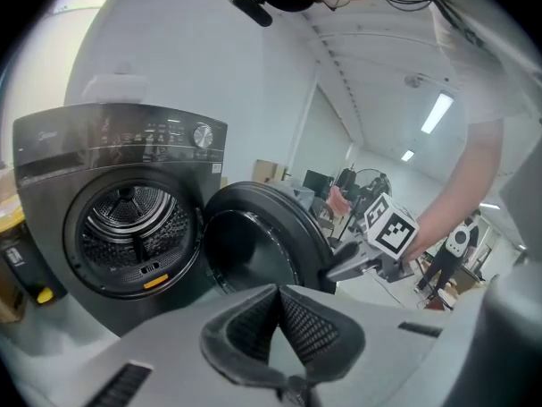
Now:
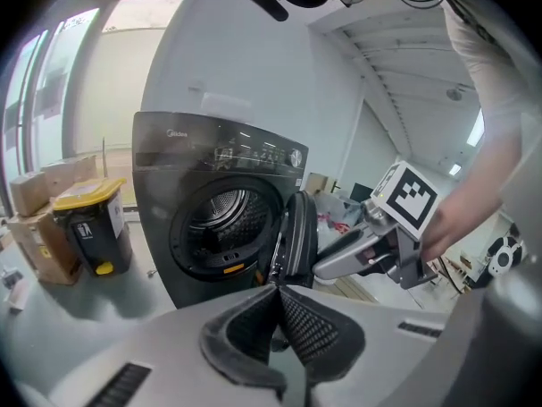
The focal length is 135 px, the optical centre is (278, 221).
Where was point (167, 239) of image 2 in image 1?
[67, 258]
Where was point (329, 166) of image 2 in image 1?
[278, 153]
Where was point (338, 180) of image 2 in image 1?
[289, 167]
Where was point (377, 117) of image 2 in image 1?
[331, 105]
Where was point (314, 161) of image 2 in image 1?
[260, 148]
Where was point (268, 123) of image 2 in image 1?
[204, 105]
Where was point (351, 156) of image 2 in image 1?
[302, 142]
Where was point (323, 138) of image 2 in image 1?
[270, 122]
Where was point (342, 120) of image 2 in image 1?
[292, 104]
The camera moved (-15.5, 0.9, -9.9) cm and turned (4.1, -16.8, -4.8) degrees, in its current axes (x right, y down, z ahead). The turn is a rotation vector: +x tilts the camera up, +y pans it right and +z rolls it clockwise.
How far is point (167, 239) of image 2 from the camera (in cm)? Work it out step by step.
Same point in image 1: (67, 258)
Lens distortion: too large to triangulate
Depth: about 34.1 cm
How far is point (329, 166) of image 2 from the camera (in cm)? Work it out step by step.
Same point in image 1: (278, 153)
Lens distortion: small
With the camera's turn undone = (278, 153) rotated by (-4.1, 16.8, 4.8) degrees = (324, 164)
Parallax in x = 324 - 329 = -5 px, too small to triangulate
Depth: about 179.4 cm
